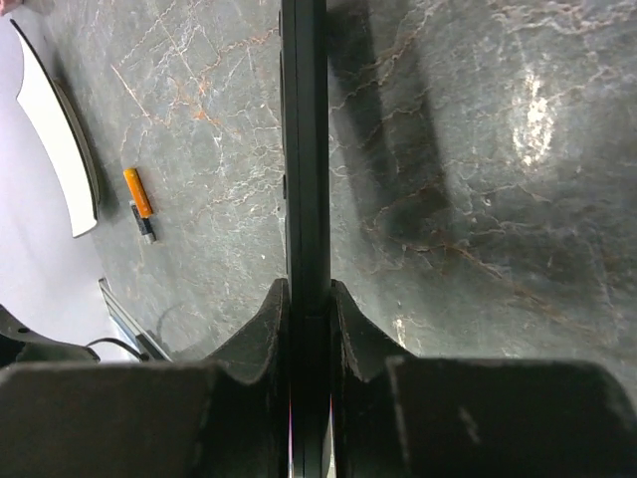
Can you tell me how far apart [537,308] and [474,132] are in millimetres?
53

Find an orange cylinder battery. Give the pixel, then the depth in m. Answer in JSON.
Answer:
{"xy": [137, 189], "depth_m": 0.334}

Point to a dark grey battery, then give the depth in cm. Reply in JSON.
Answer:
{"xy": [144, 225], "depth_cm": 35.4}

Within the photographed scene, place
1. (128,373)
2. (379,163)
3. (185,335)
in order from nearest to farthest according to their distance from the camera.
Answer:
(128,373) → (379,163) → (185,335)

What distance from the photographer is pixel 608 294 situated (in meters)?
0.095

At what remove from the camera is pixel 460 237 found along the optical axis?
0.121 m

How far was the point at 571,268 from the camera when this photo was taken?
100 millimetres

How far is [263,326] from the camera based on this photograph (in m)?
0.098

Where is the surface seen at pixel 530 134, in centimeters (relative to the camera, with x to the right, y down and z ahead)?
(5.3, -2.6, 9.6)

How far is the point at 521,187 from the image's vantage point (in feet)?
0.336

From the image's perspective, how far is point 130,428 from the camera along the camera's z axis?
0.031 meters

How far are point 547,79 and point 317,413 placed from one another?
105mm

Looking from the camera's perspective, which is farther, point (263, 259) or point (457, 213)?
point (263, 259)

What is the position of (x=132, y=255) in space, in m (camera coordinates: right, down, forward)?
(-0.213, 0.018, 0.449)

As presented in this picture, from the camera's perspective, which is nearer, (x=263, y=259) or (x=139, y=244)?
(x=263, y=259)

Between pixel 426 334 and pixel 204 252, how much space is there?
18.6cm

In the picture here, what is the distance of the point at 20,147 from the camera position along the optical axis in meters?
0.590

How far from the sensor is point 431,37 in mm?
106

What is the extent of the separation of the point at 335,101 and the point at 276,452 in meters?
0.113
